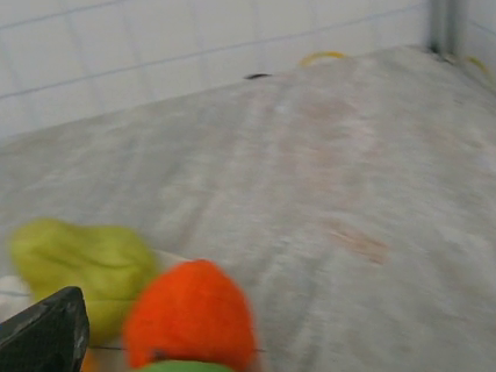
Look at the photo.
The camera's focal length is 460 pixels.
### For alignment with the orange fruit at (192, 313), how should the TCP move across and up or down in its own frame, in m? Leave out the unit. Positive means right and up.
(-0.049, -0.084)

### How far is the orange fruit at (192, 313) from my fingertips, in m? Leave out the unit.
0.125

